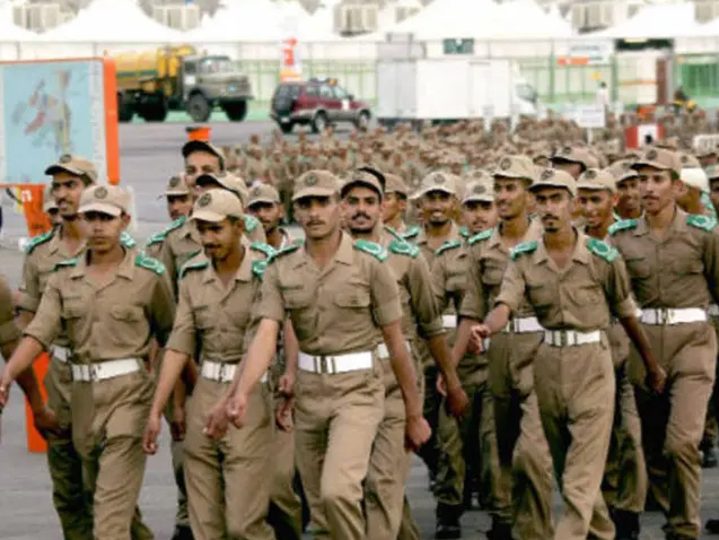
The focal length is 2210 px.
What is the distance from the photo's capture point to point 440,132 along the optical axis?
122ft

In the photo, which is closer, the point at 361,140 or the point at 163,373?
the point at 163,373

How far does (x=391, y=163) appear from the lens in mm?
28129

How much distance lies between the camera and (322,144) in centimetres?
3209

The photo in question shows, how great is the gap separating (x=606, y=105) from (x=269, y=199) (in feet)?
118

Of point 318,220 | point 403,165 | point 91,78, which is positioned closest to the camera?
point 318,220

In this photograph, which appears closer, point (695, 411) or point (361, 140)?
point (695, 411)

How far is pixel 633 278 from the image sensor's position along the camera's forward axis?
11.6 metres

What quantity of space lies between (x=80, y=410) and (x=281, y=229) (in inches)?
107

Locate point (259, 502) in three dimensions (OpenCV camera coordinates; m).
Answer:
(-0.45, 1.04, 9.95)

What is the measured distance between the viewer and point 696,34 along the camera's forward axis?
68.8 metres

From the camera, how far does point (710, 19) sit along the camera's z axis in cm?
7963

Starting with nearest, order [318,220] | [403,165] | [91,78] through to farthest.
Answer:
[318,220], [91,78], [403,165]

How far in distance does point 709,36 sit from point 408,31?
31.7 feet

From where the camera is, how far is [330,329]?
32.4 feet

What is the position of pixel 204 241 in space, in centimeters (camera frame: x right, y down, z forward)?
(-71, -13, 1011)

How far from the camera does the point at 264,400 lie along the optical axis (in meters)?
10.1

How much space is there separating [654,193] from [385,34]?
65.4 metres

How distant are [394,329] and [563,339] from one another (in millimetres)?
1073

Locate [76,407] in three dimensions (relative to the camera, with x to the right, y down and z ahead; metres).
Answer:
(-1.31, 0.63, 10.24)

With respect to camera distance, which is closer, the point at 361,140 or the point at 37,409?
the point at 37,409

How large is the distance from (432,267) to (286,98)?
169ft

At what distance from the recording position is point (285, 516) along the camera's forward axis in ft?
34.5
